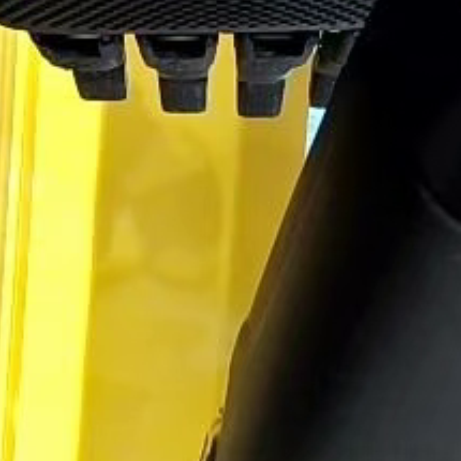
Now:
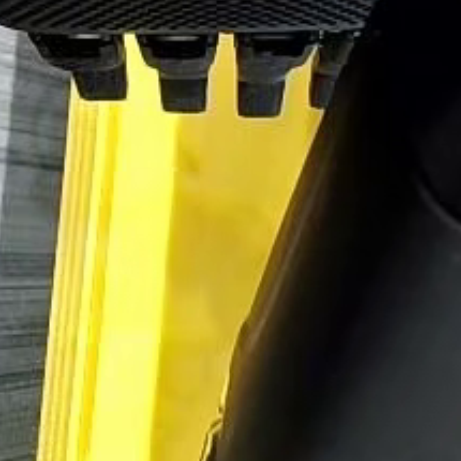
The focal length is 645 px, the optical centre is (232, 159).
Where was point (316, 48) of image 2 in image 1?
on the gripper
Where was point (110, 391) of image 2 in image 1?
[40, 332]
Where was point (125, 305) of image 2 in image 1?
[53, 247]
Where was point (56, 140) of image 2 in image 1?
out of view
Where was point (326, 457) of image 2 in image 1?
on the gripper
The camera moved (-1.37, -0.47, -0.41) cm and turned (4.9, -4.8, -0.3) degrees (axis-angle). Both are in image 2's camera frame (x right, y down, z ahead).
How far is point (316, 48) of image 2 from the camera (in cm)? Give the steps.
In image 1: it moves with the camera, so can't triangulate
Estimated depth ≈ 14.3 cm
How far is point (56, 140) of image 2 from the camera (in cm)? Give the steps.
In image 1: out of view, so can't triangulate
Estimated depth ≈ 73.2 cm
